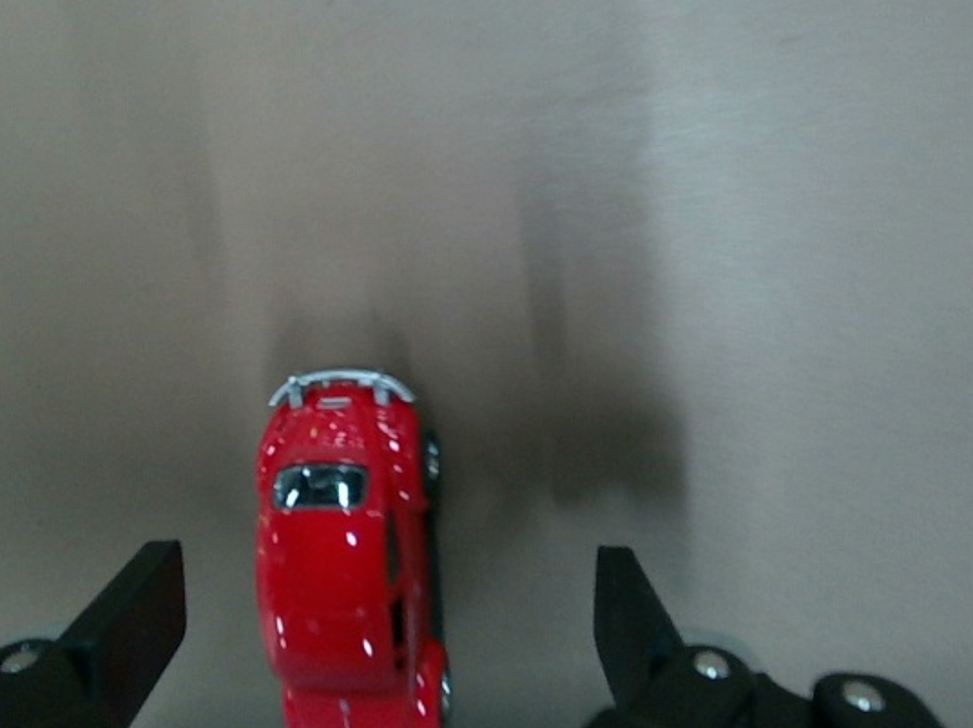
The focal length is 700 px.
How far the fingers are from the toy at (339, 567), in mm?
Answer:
Estimated at 15 millimeters.
